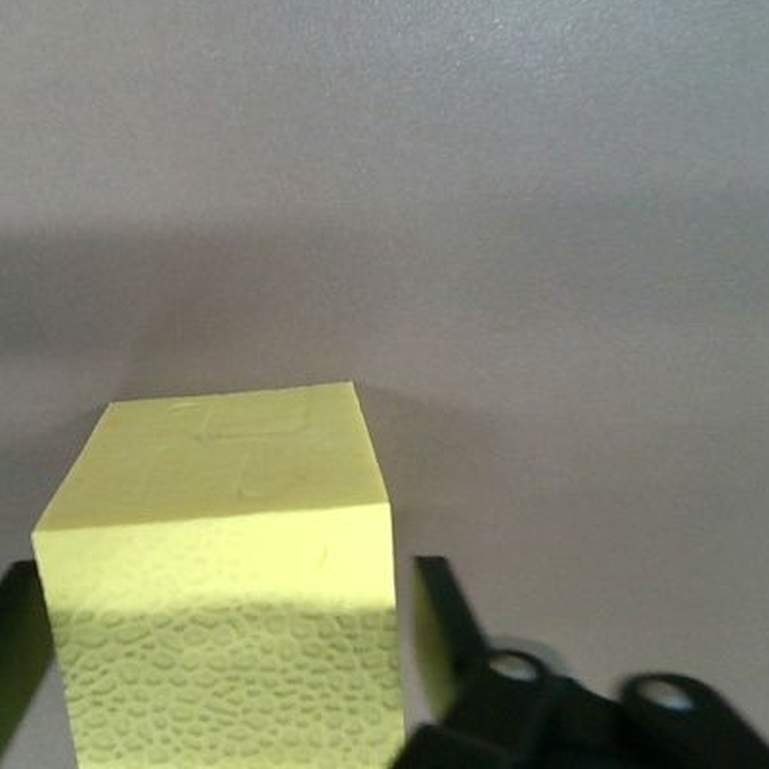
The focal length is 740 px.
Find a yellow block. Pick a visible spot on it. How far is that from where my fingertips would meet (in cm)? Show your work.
Where the fingertips would meet: at (231, 582), depth ~ 16.4 cm
Yellow block: at (213, 534), depth ~ 12.1 cm
Forward = object depth - fingertip depth = 12.1 - 16.4 = -4.3 cm
Right of the fingertips ~ 0.0 cm
Down from the fingertips ~ -2.3 cm
Total distance = sqrt(forward**2 + right**2 + down**2) = sqrt((-4.3)**2 + 0.0**2 + (-2.3)**2) = 4.9 cm
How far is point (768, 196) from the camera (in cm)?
17.1
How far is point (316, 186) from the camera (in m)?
0.17
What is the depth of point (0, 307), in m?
0.17
